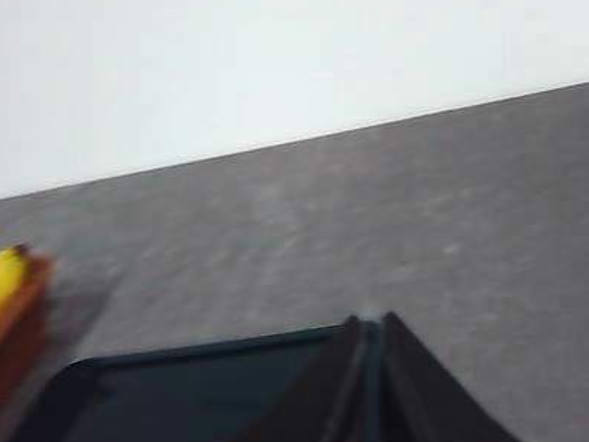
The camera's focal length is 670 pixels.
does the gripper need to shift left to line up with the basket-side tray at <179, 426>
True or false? true
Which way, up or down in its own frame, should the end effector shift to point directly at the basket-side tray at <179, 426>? down
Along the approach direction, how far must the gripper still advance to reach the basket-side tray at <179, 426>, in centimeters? 24.8
